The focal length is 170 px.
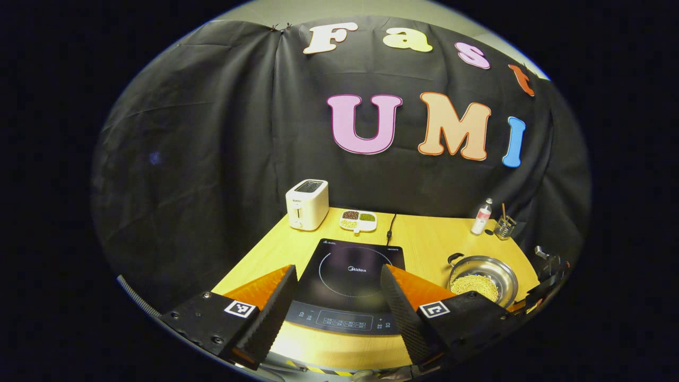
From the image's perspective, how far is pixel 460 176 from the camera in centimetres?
60.8

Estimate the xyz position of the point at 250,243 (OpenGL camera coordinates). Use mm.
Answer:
(-432, -262, -699)

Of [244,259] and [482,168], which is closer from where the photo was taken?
[244,259]

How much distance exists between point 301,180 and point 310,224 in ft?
0.931

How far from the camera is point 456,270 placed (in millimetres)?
333

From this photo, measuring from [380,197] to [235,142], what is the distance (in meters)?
0.681

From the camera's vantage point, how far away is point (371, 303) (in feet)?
0.936

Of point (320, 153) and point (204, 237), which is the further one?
point (320, 153)

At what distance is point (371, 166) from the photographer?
0.696 metres

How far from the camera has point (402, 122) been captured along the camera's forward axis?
1.926ft

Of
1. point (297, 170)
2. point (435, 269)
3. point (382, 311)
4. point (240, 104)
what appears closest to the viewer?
point (382, 311)

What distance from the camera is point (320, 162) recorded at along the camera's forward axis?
2.413 feet

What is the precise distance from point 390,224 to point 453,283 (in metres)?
0.393

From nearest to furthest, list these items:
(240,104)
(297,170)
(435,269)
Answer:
(435,269)
(240,104)
(297,170)

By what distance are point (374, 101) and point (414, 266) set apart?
2.272 ft

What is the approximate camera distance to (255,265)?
1.399ft

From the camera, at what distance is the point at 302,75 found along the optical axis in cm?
58.2

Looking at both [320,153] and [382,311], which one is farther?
[320,153]

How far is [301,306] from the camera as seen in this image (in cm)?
27.2

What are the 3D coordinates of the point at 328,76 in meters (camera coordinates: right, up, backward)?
(-0.056, 0.587, -0.567)

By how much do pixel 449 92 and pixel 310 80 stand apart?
2.028ft

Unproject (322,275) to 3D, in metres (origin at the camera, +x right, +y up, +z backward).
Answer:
(-0.045, -0.217, -0.362)

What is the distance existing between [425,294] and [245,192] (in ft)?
2.463
